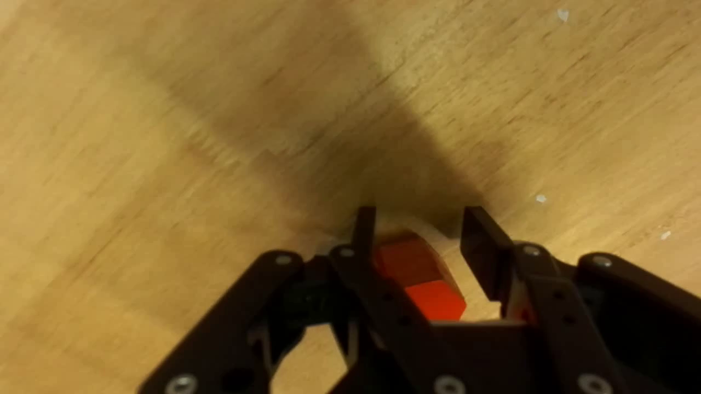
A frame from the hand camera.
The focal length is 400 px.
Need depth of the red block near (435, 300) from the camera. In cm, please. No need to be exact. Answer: 15 centimetres
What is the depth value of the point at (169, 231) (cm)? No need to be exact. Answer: 16 centimetres
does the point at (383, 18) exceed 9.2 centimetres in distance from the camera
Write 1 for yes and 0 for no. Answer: 1
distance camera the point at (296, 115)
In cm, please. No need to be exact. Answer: 14 centimetres
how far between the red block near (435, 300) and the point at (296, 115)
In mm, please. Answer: 86 millimetres
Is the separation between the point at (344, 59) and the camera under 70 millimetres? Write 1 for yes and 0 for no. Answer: 0
